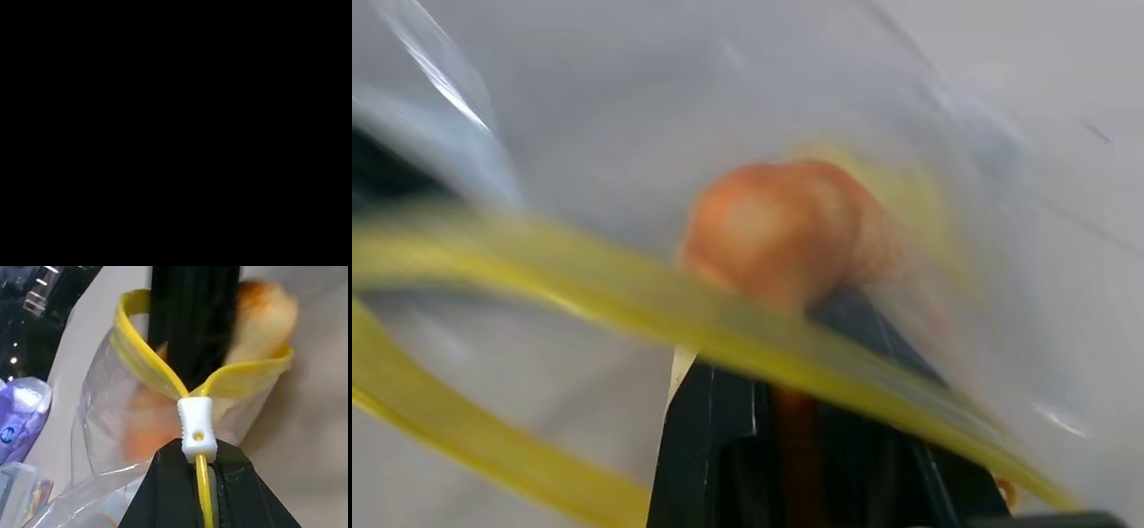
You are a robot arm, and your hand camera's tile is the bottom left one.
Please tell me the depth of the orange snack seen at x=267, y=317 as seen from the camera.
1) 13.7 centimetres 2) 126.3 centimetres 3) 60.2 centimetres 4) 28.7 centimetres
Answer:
1
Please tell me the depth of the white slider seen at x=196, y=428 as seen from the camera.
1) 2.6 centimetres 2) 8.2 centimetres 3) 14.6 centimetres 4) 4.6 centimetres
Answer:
2
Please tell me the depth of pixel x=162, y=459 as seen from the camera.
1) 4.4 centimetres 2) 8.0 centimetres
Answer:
2
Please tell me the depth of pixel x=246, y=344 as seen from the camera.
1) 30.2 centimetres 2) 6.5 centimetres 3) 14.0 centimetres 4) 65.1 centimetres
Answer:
3
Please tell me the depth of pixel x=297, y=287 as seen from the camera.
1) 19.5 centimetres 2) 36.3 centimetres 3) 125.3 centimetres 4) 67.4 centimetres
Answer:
1
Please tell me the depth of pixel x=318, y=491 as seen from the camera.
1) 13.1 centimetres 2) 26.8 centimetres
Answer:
1
